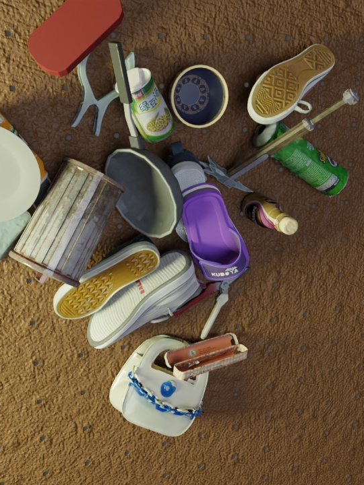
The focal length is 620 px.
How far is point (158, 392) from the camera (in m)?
1.270
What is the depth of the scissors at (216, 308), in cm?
133.6
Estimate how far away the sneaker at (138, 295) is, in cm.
124.2
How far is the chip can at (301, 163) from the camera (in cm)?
128.2
